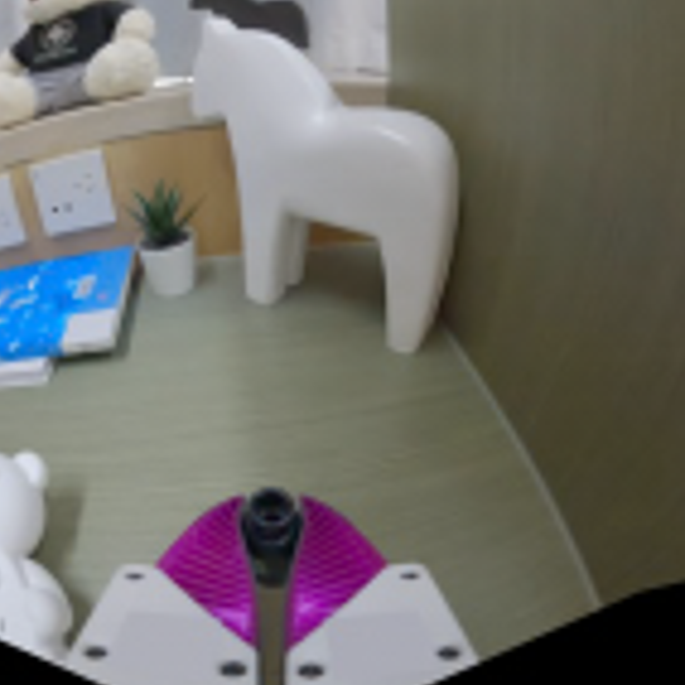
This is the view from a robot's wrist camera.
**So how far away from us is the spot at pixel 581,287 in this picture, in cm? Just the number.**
21.3

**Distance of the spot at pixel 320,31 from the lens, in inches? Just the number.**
27.4

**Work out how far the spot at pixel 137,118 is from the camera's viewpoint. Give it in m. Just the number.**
0.337

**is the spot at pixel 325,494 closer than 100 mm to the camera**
no

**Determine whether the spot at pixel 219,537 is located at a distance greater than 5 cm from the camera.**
yes

